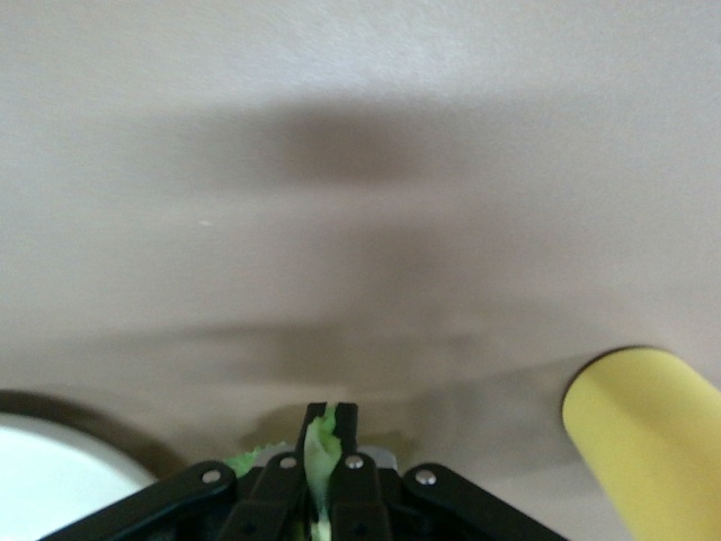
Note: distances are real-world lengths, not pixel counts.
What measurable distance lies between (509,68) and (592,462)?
168 millimetres

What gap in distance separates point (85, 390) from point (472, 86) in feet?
0.72

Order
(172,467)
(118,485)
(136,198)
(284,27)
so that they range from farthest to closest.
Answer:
1. (172,467)
2. (118,485)
3. (136,198)
4. (284,27)

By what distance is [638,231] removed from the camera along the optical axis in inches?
7.16

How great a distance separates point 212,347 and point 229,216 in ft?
0.21

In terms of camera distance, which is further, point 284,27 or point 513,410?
point 513,410

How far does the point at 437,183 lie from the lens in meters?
0.17

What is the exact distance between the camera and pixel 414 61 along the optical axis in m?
0.16

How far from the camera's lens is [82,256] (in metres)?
0.18

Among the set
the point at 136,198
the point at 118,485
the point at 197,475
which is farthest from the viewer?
the point at 118,485

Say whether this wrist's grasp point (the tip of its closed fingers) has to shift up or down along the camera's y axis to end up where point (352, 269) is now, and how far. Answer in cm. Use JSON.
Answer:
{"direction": "up", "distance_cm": 6.1}

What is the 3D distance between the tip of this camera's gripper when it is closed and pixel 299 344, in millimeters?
48

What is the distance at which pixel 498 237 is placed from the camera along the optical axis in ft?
0.60

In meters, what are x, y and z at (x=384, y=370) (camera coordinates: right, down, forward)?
(0.010, 0.046, 0.204)

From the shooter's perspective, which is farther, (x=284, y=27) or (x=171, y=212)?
(x=171, y=212)

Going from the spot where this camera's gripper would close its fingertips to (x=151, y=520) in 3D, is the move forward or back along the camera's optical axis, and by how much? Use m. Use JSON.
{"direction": "back", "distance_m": 0.069}

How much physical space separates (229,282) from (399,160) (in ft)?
0.29

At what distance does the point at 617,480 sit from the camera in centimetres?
16.9

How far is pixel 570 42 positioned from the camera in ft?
0.52

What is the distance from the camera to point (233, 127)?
6.60 inches

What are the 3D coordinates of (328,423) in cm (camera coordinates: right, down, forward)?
(-1.2, 5.0, 14.3)

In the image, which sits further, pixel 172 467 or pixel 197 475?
pixel 172 467

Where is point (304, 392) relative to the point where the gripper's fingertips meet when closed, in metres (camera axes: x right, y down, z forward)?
(-0.017, -0.002, 0.045)

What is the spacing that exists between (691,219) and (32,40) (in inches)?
10.45

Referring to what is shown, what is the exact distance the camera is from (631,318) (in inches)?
7.72

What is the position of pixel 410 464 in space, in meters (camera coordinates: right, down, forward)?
(0.024, 0.099, 0.223)

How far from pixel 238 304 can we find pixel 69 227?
0.08 metres
